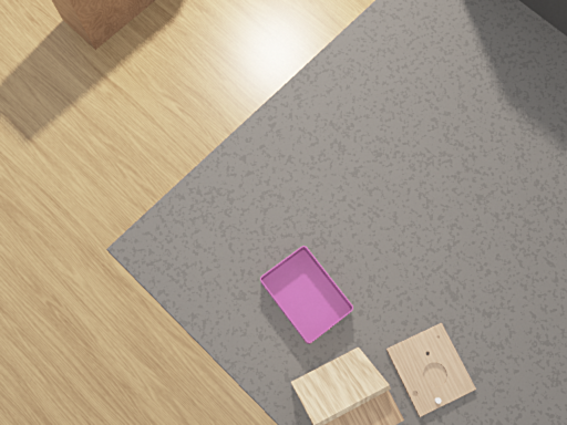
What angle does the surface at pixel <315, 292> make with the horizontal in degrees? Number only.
0

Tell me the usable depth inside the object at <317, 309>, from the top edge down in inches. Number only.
1

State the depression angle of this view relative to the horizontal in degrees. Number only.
73

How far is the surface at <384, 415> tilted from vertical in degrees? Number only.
90

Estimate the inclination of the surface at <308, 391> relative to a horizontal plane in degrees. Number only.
54

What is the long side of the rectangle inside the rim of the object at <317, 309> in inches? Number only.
6

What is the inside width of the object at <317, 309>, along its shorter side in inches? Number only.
4

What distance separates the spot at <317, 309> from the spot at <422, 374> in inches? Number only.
8

